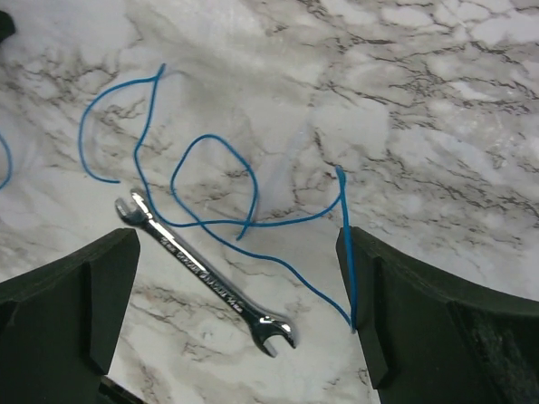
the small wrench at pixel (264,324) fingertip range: 10.8 centimetres.
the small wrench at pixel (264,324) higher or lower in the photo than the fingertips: Lower.
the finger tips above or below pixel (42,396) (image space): Above.
